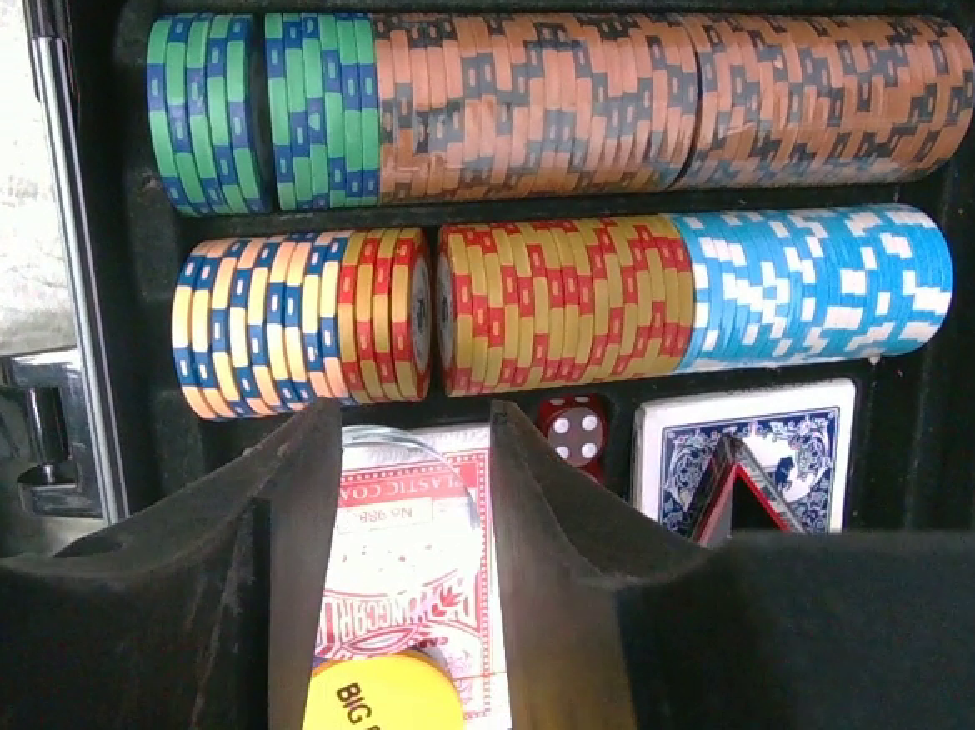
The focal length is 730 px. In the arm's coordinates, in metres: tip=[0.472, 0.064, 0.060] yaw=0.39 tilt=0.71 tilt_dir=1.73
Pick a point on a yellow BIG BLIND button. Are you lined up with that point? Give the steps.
Yellow BIG BLIND button: at (389, 692)
Where the gripper would land, going straight down: (405, 402)
Offset right in the image ≈ -0.004 m
Offset up in the image ≈ -0.078 m
Image right, in the arm's axes = (cos(yaw), sin(yaw)) = (cos(0.39), sin(0.39)) = (0.925, 0.380)
Image up, in the arm's axes = (-sin(yaw), cos(yaw)) = (-0.380, 0.925)
Move = offset right · image right + offset up · image up = -0.004 · (0.925, 0.380) + (-0.078) · (-0.380, 0.925) = (0.026, -0.074) m
Target = tip + move = (0.472, 0.064) + (0.026, -0.074) = (0.498, -0.010) m
Length of the move = √(0.026² + (-0.074)²) = 0.078 m
Lined up (within 0.02 m)? 0.078 ≥ 0.02, so no
